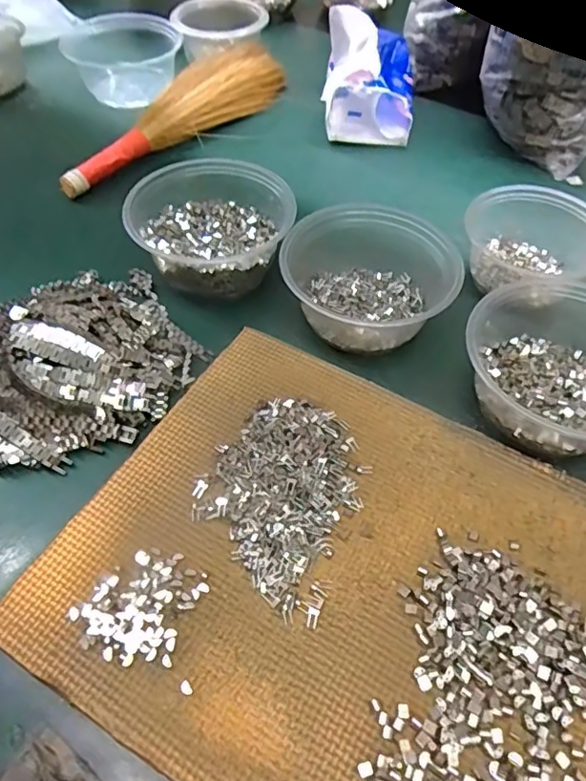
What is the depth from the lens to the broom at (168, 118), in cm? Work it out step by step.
Opposite edges: (59, 179), (283, 73)
Real size across the line of sight ~ 27.3 cm
Apparent size = sqrt((283 - 59)**2 + (179 - 73)**2) = 248 px
Focal length ~ 560 px
Distance = focal length * real size / apparent size = 560 * 27.3 / 248 = 61.6 cm
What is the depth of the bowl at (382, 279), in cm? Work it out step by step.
Opposite edges: (281, 275), (464, 275)
Real size across the line of sight ~ 14.4 cm
Apparent size = 464 - 281 = 183 px
Distance = focal length * real size / apparent size = 560 * 14.4 / 183 = 44.1 cm
